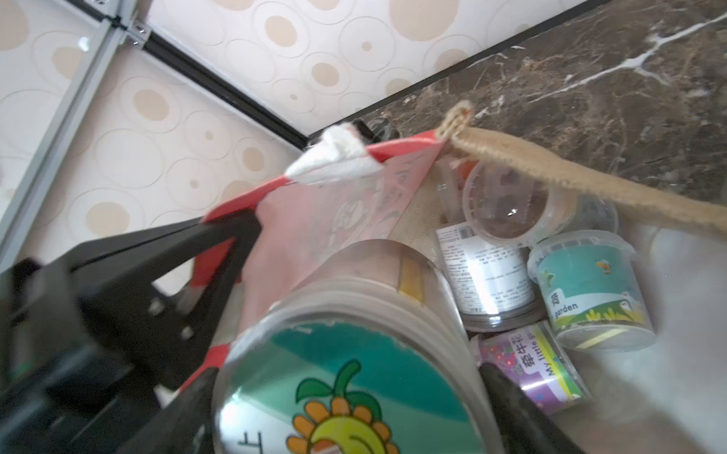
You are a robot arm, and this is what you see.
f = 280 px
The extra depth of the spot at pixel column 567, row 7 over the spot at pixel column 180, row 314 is 27.1 centimetres.
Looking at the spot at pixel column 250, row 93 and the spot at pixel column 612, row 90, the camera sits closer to the spot at pixel column 612, row 90.
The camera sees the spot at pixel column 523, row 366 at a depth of 22.9 centimetres.
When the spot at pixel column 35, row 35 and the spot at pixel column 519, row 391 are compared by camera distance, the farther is the spot at pixel column 35, row 35.
